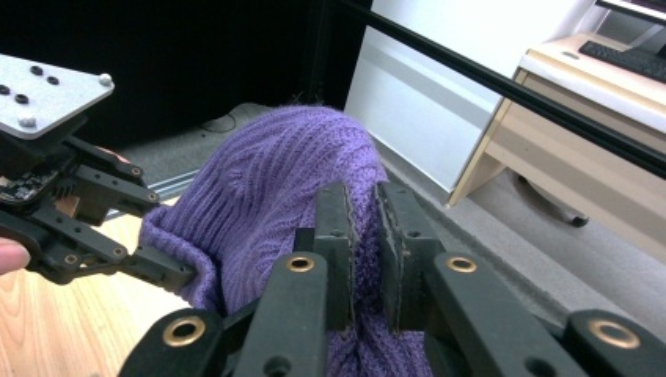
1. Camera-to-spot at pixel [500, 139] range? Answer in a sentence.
From the lens, the spot at pixel [500, 139] is about 1.31 meters away.
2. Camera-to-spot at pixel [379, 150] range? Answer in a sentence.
From the lens, the spot at pixel [379, 150] is about 1.78 meters away.
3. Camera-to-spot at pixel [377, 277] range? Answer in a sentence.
From the lens, the spot at pixel [377, 277] is about 0.10 meters away.
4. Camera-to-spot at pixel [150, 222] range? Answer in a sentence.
From the lens, the spot at pixel [150, 222] is about 0.22 meters away.
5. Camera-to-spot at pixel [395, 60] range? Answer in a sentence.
From the lens, the spot at pixel [395, 60] is about 1.50 meters away.
